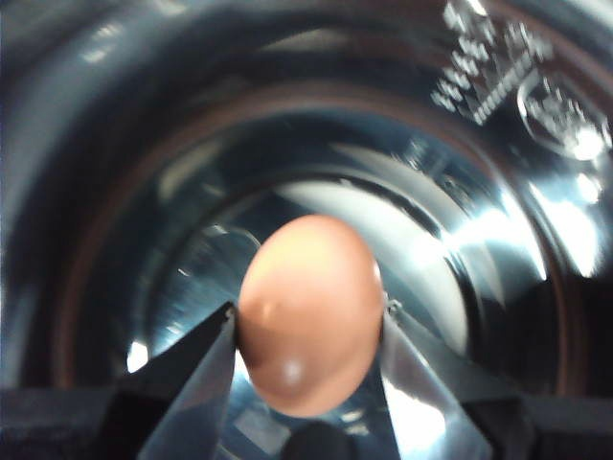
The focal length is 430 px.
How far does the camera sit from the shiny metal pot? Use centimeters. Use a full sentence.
The range from the camera to the shiny metal pot is 17.2 cm.
